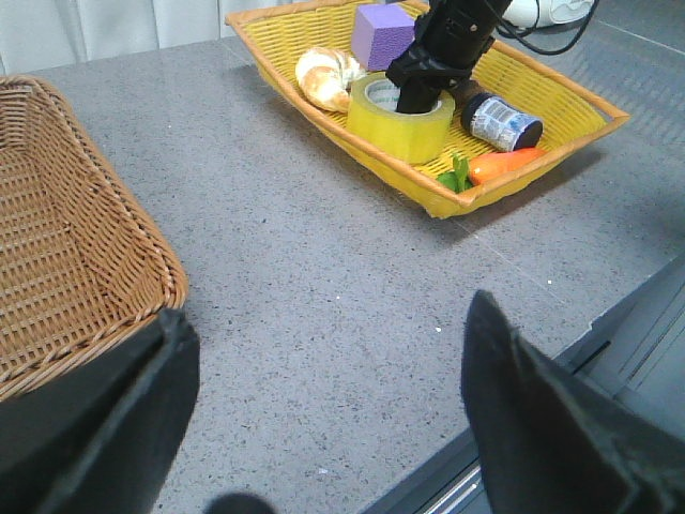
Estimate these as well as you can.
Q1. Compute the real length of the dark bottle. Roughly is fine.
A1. 9 cm

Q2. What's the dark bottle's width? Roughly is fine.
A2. 5 cm

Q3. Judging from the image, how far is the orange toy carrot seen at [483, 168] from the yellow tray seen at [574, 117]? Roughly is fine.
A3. 18 cm

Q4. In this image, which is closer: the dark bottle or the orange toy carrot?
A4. The orange toy carrot

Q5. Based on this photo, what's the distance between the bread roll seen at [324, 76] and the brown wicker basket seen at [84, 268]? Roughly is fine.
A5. 32 cm

